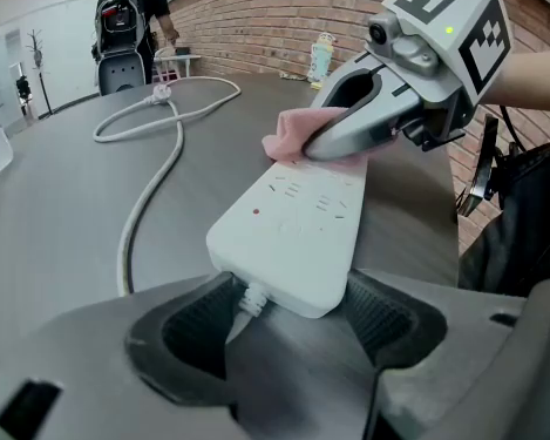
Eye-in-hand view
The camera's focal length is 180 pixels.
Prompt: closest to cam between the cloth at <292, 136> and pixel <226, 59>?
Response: cloth at <292, 136>

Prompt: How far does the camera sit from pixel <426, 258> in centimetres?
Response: 13.8

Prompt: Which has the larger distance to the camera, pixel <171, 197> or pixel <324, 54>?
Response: pixel <324, 54>

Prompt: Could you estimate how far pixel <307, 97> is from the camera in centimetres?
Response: 42.6

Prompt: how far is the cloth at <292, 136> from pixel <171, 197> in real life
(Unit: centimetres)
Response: 12.2

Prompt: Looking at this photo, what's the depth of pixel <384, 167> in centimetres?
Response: 22.9

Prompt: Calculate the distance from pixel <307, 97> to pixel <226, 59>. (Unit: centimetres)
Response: 118.1

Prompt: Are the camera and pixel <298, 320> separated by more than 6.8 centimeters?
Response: Yes.

